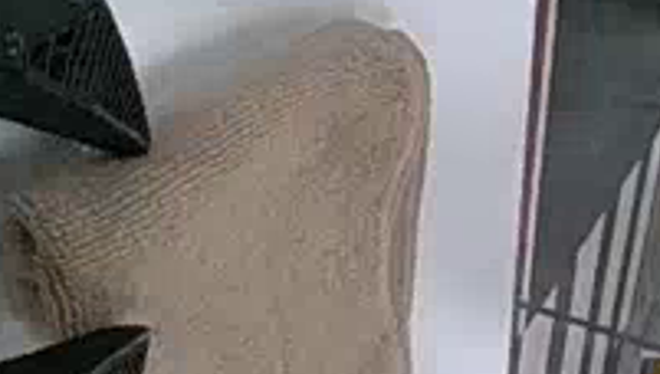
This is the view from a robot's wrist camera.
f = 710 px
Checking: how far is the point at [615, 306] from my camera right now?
6.05 metres
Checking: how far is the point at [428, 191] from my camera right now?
0.41 metres
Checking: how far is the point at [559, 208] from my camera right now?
3.81 metres
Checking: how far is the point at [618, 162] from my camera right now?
4.88 metres
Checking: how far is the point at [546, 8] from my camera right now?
2.88 metres
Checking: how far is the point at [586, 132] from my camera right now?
3.93 metres
